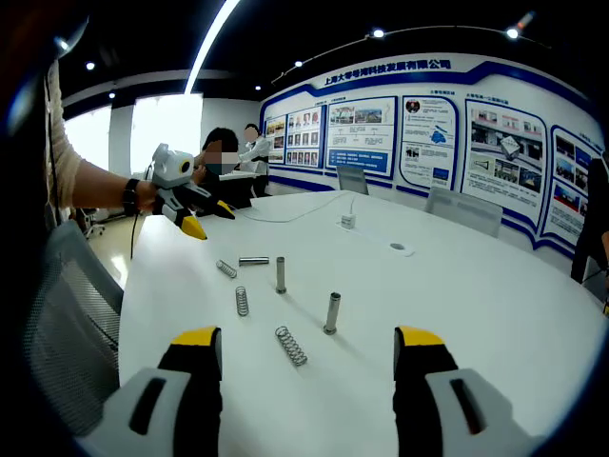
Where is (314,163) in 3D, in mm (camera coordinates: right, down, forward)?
(104, -1203, 3190)

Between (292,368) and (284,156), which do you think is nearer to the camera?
(292,368)

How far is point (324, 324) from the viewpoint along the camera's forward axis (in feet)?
0.787

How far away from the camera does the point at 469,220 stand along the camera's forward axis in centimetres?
74.2

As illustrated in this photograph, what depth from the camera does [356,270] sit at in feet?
1.209

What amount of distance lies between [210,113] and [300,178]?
9.006ft

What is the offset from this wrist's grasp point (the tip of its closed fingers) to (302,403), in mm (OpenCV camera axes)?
(-10, 92, 11)

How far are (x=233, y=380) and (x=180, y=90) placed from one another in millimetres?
5081

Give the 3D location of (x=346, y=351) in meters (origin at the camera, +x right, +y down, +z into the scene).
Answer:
(0.044, 0.132, 0.198)

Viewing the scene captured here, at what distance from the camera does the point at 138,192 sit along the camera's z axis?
0.879 feet

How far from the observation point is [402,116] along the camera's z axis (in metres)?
1.806

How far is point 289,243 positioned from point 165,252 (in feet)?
0.993

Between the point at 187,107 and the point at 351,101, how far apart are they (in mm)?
3535

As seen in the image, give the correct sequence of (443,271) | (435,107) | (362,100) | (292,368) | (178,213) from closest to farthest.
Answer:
(292,368), (178,213), (443,271), (435,107), (362,100)

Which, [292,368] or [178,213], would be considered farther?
[178,213]

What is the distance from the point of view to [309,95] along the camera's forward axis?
2.878 meters

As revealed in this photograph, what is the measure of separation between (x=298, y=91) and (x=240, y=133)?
73.90 inches

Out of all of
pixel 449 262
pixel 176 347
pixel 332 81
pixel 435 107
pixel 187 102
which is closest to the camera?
pixel 176 347

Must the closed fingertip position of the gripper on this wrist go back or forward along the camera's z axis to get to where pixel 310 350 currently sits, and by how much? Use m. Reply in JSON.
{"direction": "forward", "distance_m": 0.073}

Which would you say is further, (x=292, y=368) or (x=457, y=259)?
(x=457, y=259)

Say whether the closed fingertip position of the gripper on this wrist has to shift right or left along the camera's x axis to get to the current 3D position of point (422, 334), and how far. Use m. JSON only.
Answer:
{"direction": "right", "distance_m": 0.064}

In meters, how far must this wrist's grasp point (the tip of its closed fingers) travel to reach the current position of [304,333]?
0.113

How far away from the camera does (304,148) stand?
331.0cm

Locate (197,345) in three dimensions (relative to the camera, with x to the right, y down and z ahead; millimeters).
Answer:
(-59, 58, 83)

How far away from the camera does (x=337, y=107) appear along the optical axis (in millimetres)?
2509

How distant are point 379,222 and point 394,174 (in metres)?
1.773

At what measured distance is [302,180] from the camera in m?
3.552
